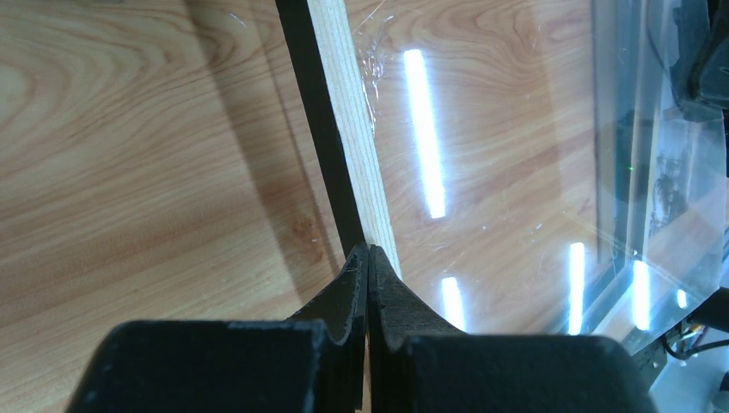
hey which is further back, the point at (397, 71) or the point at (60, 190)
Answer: the point at (397, 71)
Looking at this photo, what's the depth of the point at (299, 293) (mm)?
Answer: around 194mm
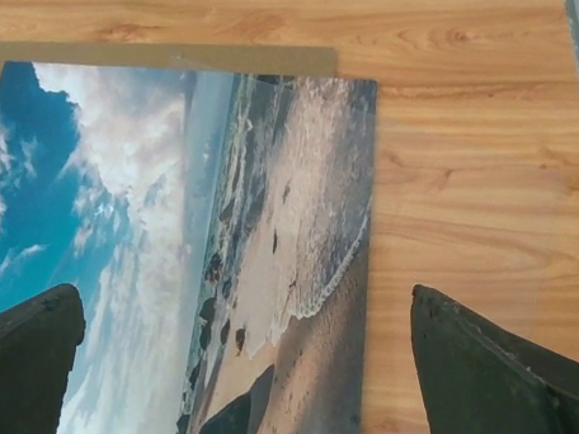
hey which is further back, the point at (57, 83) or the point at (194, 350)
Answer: the point at (57, 83)
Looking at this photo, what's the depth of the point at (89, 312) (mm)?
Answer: around 350mm
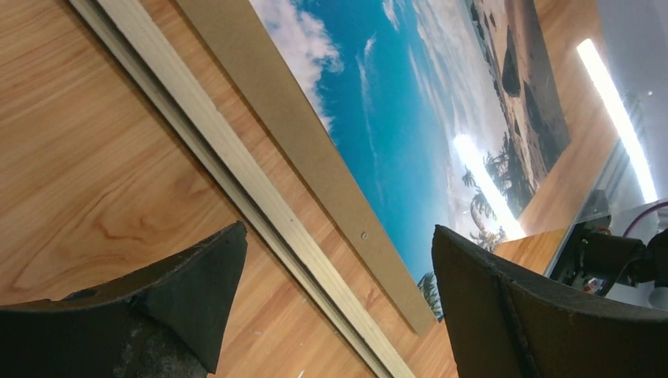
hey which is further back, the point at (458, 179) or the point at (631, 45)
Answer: the point at (631, 45)
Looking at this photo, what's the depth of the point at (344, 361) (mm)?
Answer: around 260mm
